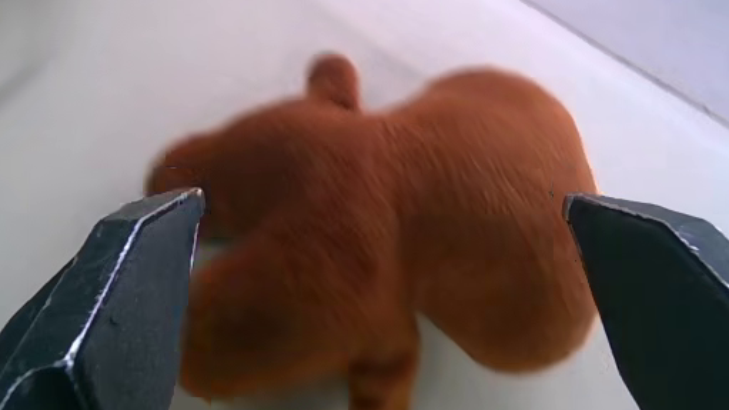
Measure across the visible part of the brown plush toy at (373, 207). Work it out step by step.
Actual span ≈ 8.7 cm
Edges: (347, 60), (409, 405)
Span in the image = sqrt((409 - 347)^2 + (405 - 60)^2) = 351 px
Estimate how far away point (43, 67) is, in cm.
15.3
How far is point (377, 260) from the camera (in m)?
0.110
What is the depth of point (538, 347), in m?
0.110
